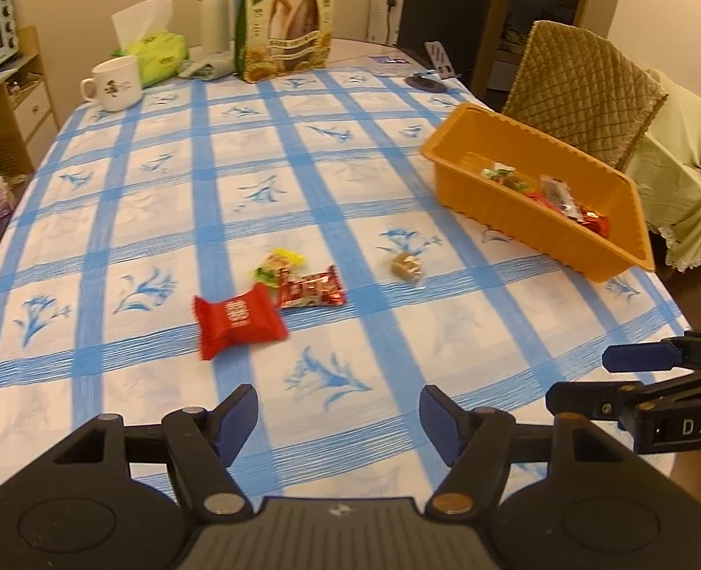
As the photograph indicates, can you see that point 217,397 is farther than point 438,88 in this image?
No

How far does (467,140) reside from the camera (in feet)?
1.64

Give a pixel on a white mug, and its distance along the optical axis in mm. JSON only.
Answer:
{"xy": [114, 83], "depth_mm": 490}

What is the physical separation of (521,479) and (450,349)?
0.12m

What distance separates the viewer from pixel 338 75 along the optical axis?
0.67 m

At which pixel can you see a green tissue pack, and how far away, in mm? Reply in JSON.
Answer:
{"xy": [154, 53], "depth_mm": 578}

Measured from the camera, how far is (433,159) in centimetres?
35.9

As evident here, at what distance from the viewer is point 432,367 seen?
284 mm

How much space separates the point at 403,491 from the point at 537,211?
28.0cm

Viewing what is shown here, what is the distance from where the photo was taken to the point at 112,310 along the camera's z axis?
28.4 cm

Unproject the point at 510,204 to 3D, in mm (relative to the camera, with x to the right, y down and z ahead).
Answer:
(158, -81, 358)

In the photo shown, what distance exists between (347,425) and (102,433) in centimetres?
19.0

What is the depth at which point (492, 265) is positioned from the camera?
366mm

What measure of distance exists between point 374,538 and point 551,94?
1136 mm

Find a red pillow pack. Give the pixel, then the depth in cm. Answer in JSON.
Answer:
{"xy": [237, 322], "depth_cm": 26.2}

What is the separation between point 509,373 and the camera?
0.941 feet

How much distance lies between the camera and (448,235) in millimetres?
386

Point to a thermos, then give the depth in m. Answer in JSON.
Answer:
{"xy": [213, 16], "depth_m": 0.662}

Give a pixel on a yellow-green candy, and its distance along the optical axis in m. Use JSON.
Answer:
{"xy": [280, 264], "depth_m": 0.320}

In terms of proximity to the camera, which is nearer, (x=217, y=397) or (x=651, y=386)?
(x=651, y=386)

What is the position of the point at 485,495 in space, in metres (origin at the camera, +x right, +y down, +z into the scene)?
(0.025, 0.038, 0.060)

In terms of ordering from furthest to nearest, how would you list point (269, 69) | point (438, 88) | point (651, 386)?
point (438, 88) > point (269, 69) > point (651, 386)

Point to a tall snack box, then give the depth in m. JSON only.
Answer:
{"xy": [286, 23], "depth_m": 0.571}
